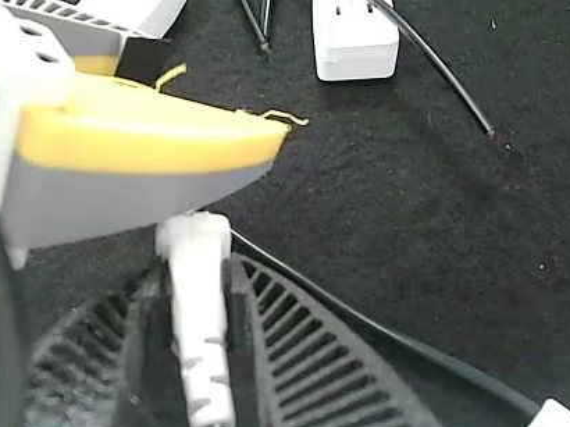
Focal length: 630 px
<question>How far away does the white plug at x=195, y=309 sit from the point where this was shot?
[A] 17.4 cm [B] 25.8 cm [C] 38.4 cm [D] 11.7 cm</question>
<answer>D</answer>
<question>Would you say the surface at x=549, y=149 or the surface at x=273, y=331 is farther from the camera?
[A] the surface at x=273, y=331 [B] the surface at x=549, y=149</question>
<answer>B</answer>
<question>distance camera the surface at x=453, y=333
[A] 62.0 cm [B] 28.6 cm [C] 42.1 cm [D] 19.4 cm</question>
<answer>D</answer>
